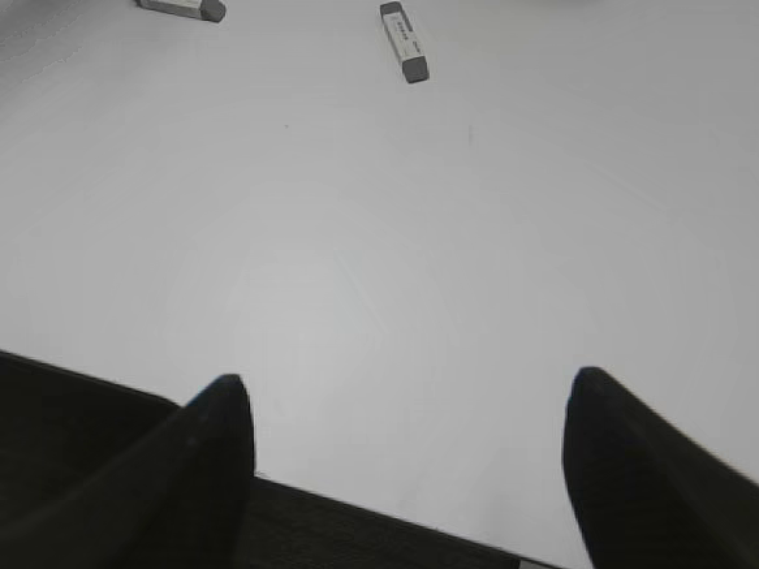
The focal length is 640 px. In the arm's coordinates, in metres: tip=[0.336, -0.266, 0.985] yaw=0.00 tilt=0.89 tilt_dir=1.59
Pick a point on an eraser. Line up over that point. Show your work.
Eraser: pixel (397, 25)
Going straight down, the gripper lands at: (416, 536)
Offset right in the image ≈ -0.008 m
Offset up in the image ≈ 0.321 m
Image right, in the arm's axes = (cos(yaw), sin(yaw)) = (cos(0.00), sin(0.00)) = (1.000, 0.000)
Image up, in the arm's axes = (-sin(yaw), cos(yaw)) = (0.000, 1.000)
Move = offset right * image right + offset up * image up = -0.008 * (1.000, 0.000) + 0.321 * (0.000, 1.000) = (-0.008, 0.321) m
Target = tip + move = (0.336, -0.266) + (-0.008, 0.321) = (0.328, 0.055) m
Distance to move = sqrt((-0.008)^2 + 0.321^2) = 0.321 m
Lined up before the move (within 0.02 m)? 0.321 >= 0.02, so no
